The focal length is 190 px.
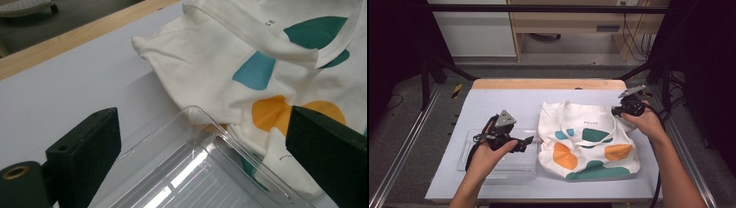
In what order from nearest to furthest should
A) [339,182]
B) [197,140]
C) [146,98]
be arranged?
1. [339,182]
2. [197,140]
3. [146,98]

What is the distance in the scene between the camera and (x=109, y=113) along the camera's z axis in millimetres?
84

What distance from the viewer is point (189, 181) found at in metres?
0.218

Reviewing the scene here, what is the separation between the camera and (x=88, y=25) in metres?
0.432

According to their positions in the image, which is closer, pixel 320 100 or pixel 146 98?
pixel 320 100

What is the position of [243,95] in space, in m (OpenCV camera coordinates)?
(0.069, -0.010, 0.218)

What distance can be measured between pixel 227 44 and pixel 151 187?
20.8 centimetres

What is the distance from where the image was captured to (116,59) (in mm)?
340

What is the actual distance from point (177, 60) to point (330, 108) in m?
0.194

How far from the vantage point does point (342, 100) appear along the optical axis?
8.73 inches

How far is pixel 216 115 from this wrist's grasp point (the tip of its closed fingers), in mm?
96

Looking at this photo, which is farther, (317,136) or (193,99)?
(193,99)

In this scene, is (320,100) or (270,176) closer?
(270,176)

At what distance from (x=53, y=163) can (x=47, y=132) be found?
24.3cm

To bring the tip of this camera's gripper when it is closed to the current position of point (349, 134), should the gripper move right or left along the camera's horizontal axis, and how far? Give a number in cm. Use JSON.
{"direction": "right", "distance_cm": 4.8}

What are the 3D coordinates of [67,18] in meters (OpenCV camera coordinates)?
(-0.931, -0.689, 1.487)

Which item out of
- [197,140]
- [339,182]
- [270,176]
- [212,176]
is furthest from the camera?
[197,140]

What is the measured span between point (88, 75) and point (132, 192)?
0.209 m

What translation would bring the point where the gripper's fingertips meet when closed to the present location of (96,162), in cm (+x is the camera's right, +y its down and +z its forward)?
(-4.4, 1.5, -4.1)

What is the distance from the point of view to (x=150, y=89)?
0.298 metres

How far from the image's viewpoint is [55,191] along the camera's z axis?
61 mm

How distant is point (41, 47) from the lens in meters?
0.385

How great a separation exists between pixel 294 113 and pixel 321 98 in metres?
0.188

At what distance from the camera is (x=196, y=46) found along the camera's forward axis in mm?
249

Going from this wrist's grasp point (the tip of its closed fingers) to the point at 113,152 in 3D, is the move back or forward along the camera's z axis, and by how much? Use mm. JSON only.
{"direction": "back", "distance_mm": 29}

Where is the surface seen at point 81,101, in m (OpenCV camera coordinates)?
(-0.156, -0.004, 0.285)

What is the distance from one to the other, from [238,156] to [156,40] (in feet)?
0.590
